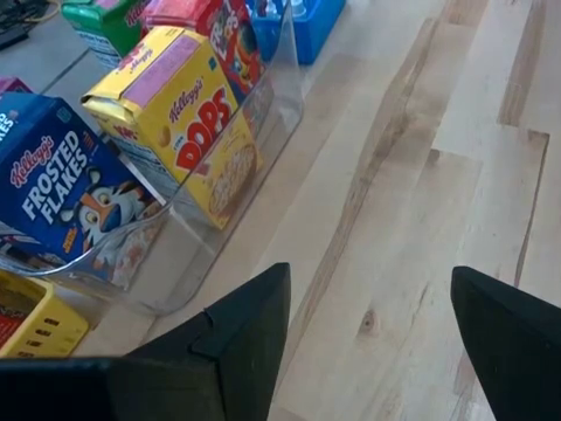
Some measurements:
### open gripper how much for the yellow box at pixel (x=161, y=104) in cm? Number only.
7.8

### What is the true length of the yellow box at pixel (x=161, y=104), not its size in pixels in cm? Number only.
12.4

